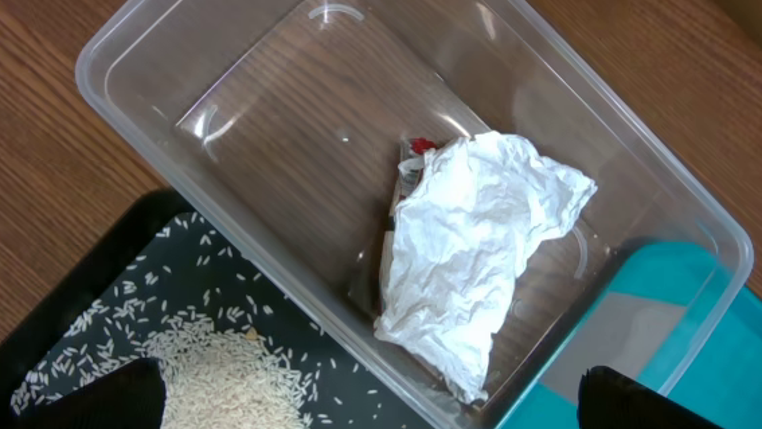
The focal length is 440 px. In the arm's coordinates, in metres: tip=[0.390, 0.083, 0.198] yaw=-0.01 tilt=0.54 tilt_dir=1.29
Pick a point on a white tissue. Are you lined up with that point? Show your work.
White tissue: at (499, 199)
Going straight down, the gripper lands at: (332, 316)
Gap right in the image ≈ 0.107 m
Gap up in the image ≈ 0.065 m
Image right, in the arm's axes = (cos(yaw), sin(yaw)) = (cos(-0.01), sin(-0.01)) = (1.000, -0.010)
Image up, in the arm's axes = (-sin(yaw), cos(yaw)) = (0.010, 1.000)
Move = gap right · image right + gap up · image up = 0.107 · (1.000, -0.010) + 0.065 · (0.010, 1.000) = (0.108, 0.064) m
Goal = tip + move = (0.390, 0.083) + (0.108, 0.064) = (0.498, 0.147) m
Length of the move = √(0.108² + 0.064²) = 0.126 m
Lined up (within 0.02 m)? 0.126 ≥ 0.02, so no
